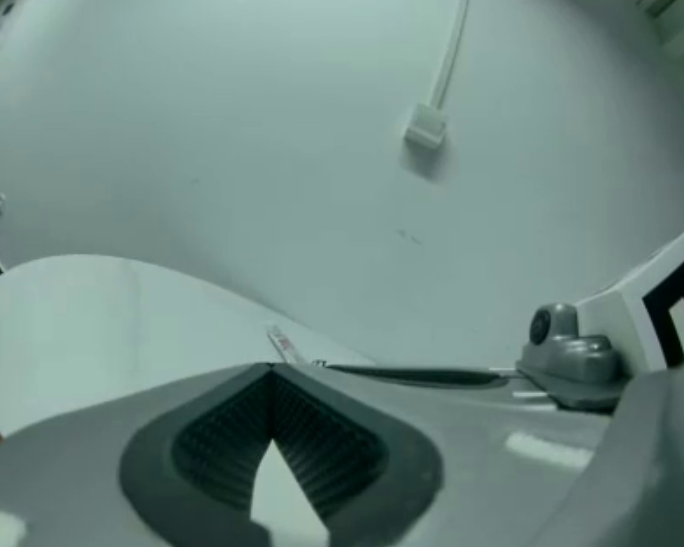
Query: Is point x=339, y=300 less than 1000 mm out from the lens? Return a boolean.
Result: True
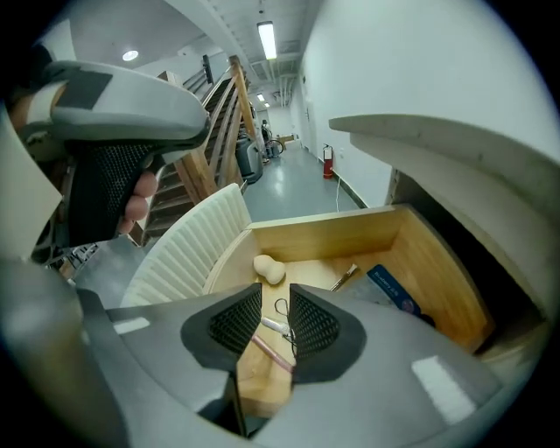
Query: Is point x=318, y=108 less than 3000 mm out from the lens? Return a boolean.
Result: True
